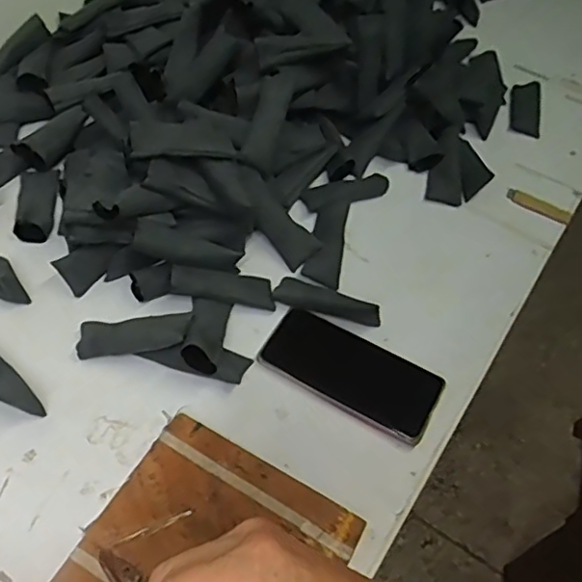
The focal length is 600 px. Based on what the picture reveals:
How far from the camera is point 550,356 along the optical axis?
147.8 cm

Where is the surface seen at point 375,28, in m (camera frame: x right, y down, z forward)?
(0.095, -0.299, 0.702)

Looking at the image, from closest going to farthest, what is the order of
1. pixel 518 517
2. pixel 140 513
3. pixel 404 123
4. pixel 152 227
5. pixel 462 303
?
pixel 140 513 → pixel 152 227 → pixel 462 303 → pixel 404 123 → pixel 518 517

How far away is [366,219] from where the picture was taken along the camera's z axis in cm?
65.9

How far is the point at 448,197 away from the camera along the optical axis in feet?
2.323

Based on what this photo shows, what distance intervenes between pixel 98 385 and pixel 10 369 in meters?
0.076

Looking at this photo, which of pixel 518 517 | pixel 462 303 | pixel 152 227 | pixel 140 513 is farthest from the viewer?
pixel 518 517

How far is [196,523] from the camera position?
17.43 inches

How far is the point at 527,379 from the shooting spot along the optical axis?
1.446 metres

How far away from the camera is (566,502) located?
130.0 cm

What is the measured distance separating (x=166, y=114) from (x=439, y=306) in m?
0.368

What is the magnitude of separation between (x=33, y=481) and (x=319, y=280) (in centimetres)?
32.4

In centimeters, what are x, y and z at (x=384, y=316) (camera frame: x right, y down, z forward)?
(9.5, 2.6, 61.1)

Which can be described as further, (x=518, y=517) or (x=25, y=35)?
(x=518, y=517)

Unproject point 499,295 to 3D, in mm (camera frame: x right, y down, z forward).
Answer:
(225, 5, 662)

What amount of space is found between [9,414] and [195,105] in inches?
15.07

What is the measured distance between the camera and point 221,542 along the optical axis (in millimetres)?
245

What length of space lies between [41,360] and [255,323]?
19.9 cm

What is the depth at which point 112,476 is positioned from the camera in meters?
0.467

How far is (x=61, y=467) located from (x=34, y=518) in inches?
1.68

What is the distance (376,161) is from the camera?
2.455ft

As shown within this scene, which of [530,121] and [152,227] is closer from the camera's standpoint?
[152,227]
